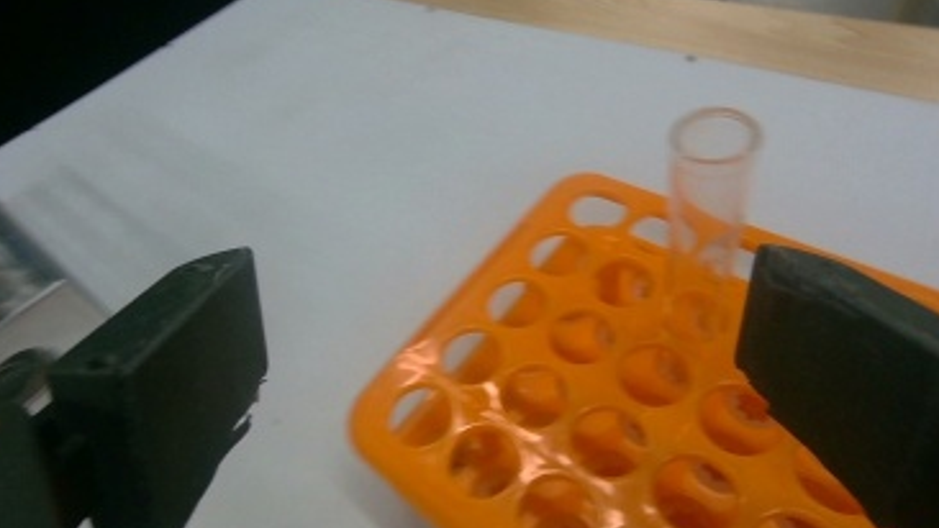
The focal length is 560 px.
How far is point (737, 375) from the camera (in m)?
0.142
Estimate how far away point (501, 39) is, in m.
0.365
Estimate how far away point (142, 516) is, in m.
0.065
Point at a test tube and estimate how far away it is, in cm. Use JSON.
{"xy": [717, 134], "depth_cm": 10.2}
